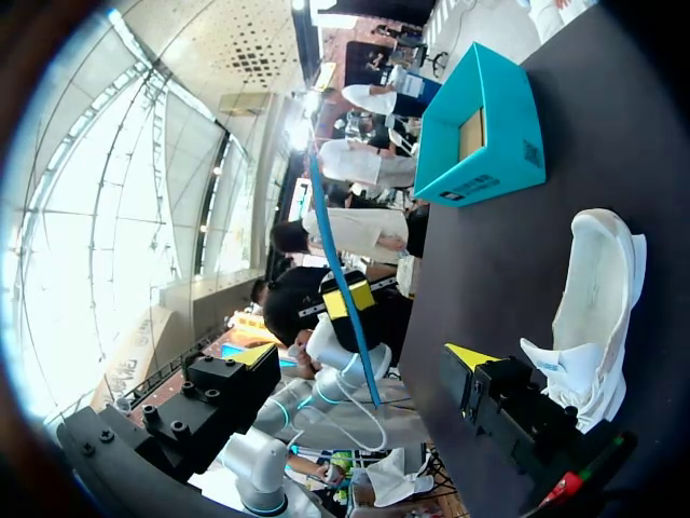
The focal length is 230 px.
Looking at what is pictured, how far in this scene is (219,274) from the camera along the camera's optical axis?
5.616m

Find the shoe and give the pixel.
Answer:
[593, 309]

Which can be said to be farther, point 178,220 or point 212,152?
point 212,152

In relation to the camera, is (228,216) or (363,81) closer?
(363,81)

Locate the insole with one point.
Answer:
(596, 283)

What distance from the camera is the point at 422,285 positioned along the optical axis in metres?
0.831

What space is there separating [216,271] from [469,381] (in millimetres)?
6781

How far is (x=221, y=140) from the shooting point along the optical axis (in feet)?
15.324

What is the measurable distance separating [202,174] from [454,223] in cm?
613.1

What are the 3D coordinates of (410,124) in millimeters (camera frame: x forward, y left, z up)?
(3645, -936, 2671)

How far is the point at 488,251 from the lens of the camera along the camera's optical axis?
44.6cm

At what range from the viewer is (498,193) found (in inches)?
15.92

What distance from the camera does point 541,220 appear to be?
29.1 cm

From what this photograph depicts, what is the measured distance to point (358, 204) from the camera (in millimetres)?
3241

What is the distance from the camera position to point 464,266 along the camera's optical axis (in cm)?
55.1

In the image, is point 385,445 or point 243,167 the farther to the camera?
point 243,167

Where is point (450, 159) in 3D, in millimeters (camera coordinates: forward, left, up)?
(615, -278, 332)

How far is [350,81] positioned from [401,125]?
284.6cm

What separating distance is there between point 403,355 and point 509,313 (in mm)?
606
